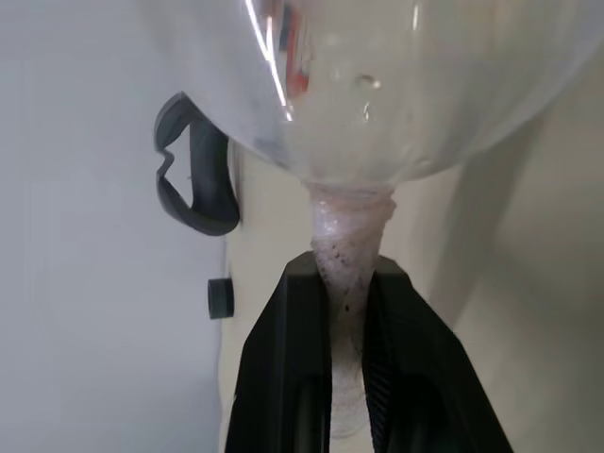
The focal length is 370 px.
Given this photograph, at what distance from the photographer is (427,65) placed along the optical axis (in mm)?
72

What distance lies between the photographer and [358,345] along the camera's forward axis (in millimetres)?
77

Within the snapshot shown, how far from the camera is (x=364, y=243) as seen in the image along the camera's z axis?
7.1 centimetres

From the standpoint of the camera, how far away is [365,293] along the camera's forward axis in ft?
0.247

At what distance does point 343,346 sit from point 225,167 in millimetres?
384

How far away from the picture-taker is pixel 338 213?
0.069 m

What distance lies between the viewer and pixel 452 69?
0.073 metres

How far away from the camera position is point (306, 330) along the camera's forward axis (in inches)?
2.46

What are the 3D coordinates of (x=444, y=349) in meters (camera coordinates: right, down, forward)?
(0.025, 0.021, 0.063)

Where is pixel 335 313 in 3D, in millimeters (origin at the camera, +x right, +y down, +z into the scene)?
(7, 17, 75)

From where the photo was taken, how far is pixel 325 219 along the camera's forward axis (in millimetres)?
70

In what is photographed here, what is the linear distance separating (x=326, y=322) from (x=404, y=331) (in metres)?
0.013

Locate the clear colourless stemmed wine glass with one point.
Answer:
[377,85]

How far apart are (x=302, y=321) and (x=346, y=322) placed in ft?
0.050

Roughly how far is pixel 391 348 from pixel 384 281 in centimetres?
1.5
